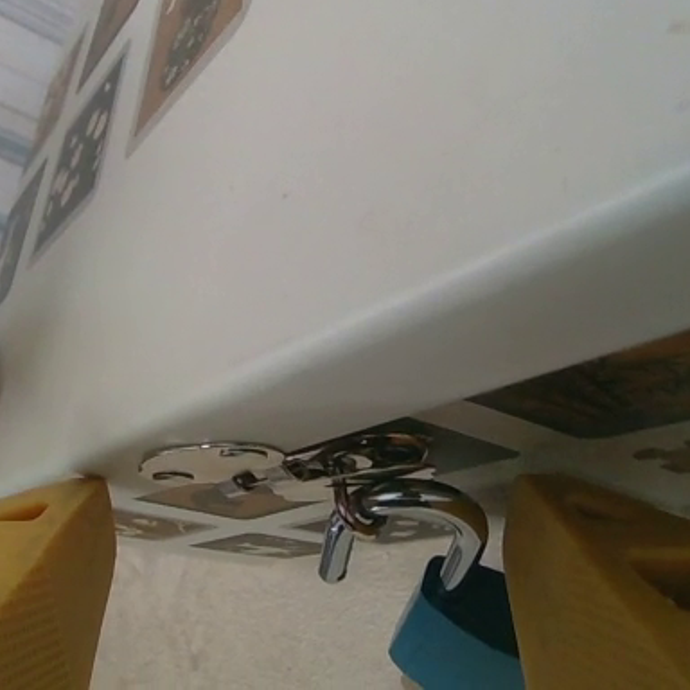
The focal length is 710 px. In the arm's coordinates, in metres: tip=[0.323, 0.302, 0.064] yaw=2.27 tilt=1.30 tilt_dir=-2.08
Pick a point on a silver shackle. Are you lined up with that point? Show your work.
Silver shackle: pixel (424, 505)
Spot straight below the gripper: (310, 509)
Error right in the picture ≈ 0.008 m
Error up in the picture ≈ 0.001 m
Picture right, in the arm's axes = (cos(yaw), sin(yaw)) = (cos(2.27), sin(2.27)) = (-0.644, 0.765)
Picture up, in the arm's axes = (-sin(yaw), cos(yaw)) = (-0.765, -0.644)
Move = error right × picture right + error up × picture up = 0.008 × (-0.644, 0.765) + 0.001 × (-0.765, -0.644) = (-0.006, 0.005) m
New position = tip + move = (0.323, 0.302) + (-0.006, 0.005) = (0.317, 0.307) m
Length of the move = √((-0.006)² + 0.005²) = 0.008 m
Lined up (within 0.02 m)? 0.008 < 0.02, so yes
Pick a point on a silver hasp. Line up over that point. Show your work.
Silver hasp: pixel (272, 459)
Spot straight below the gripper: (310, 509)
Error right in the picture ≈ 0.008 m (measured parallel to the ground, though from here the point appears left of the landing spot)
Error up in the picture ≈ 0.001 m
Picture right, in the arm's axes = (cos(yaw), sin(yaw)) = (cos(2.27), sin(2.27)) = (-0.644, 0.765)
Picture up, in the arm's axes = (-sin(yaw), cos(yaw)) = (-0.765, -0.644)
Move = error right × picture right + error up × picture up = 0.008 × (-0.644, 0.765) + 0.001 × (-0.765, -0.644) = (-0.006, 0.005) m
New position = tip + move = (0.323, 0.302) + (-0.006, 0.005) = (0.317, 0.307) m
Length of the move = √((-0.006)² + 0.005²) = 0.008 m
Lined up before the move (within 0.02 m)? 0.008 < 0.02, so yes
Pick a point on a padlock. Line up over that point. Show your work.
Padlock: pixel (451, 640)
Spot straight below the gripper: (310, 509)
Error right in the picture ≈ -0.004 m
Error up in the picture ≈ -0.012 m
Picture right, in the arm's axes = (cos(yaw), sin(yaw)) = (cos(2.27), sin(2.27)) = (-0.644, 0.765)
Picture up, in the arm's axes = (-sin(yaw), cos(yaw)) = (-0.765, -0.644)
Move = error right × picture right + error up × picture up = -0.004 × (-0.644, 0.765) + (-0.012) × (-0.765, -0.644) = (0.012, 0.005) m
New position = tip + move = (0.323, 0.302) + (0.012, 0.005) = (0.335, 0.307) m
Length of the move = √(0.012² + 0.005²) = 0.013 m
Lined up before the move (within 0.02 m)? 0.013 < 0.02, so yes
